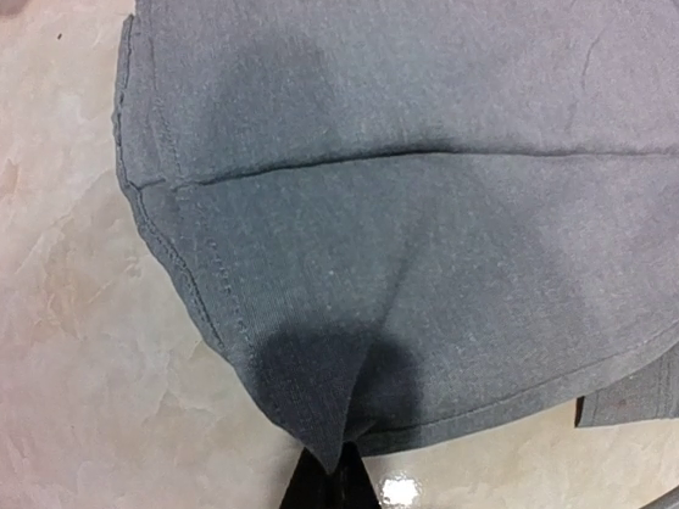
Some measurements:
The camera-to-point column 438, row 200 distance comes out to 15.9cm.
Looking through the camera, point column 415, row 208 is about 15.8cm away.
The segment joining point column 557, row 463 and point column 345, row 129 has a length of 17.1cm.
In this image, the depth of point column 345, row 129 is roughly 15.9cm.
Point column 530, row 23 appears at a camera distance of 16.8cm.
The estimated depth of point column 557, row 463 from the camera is 15.1cm.
